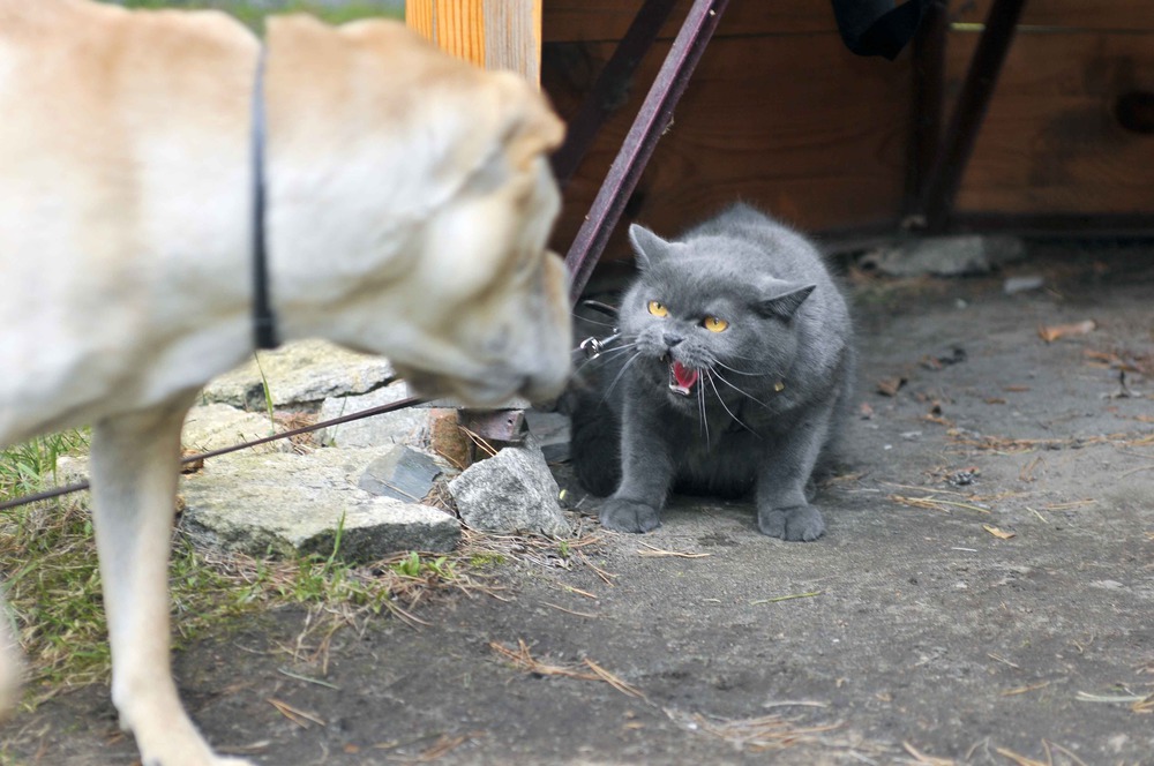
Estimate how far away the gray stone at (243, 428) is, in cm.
360.7
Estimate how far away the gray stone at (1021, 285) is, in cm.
662.9
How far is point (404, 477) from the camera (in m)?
3.352
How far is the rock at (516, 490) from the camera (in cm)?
328.9
